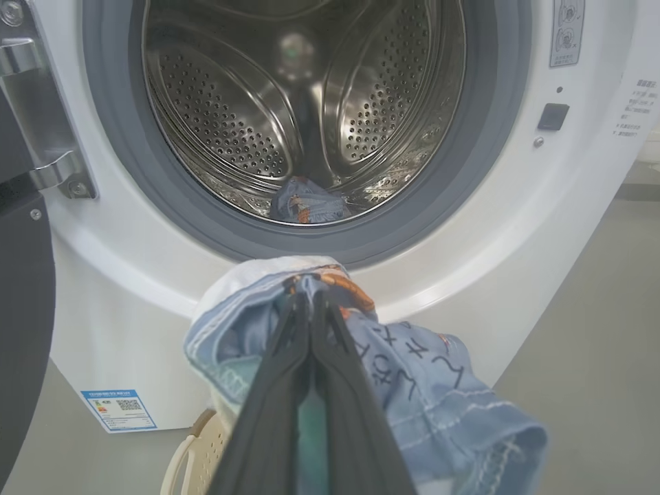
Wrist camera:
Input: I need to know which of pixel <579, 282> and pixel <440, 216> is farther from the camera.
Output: Pixel <579, 282>
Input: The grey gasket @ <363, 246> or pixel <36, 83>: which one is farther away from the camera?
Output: The grey gasket @ <363, 246>
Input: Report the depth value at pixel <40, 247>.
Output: ~21.9 centimeters
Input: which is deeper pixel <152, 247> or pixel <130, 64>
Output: Pixel <152, 247>
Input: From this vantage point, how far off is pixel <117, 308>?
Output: ~31.9 centimeters
